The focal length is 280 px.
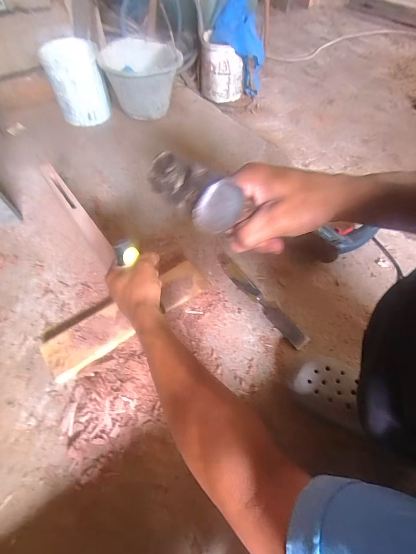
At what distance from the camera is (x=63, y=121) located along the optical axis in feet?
3.340

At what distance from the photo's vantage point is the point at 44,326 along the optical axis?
23.73 inches

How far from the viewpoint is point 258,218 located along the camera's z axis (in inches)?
9.21

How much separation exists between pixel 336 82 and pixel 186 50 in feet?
2.385

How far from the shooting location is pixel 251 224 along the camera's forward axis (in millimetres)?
235

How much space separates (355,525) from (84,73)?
1.219 metres

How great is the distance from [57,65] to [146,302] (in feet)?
3.172

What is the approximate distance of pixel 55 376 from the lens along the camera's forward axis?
52.5 centimetres

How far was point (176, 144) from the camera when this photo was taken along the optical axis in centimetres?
94.6

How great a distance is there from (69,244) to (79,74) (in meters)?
0.601

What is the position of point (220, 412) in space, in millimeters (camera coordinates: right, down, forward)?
(11, 116, 235)

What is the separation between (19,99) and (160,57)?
22.15 inches

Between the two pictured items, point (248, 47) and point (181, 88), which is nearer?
point (248, 47)

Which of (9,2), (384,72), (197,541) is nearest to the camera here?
(197,541)

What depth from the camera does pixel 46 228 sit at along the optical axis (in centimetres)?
75.2

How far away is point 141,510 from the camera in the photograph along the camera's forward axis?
1.429 feet

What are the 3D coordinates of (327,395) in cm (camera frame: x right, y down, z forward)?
(21.0, 21.1, 49.0)

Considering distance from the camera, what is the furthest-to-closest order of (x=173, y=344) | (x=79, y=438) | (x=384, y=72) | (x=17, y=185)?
(x=384, y=72) → (x=17, y=185) → (x=79, y=438) → (x=173, y=344)

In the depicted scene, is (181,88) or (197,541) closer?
(197,541)

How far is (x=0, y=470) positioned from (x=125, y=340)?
294 mm

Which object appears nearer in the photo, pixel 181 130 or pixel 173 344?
pixel 173 344

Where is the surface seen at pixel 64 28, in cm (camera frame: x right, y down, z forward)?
(-50.3, -87.0, 100.6)

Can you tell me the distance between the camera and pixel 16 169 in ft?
2.881
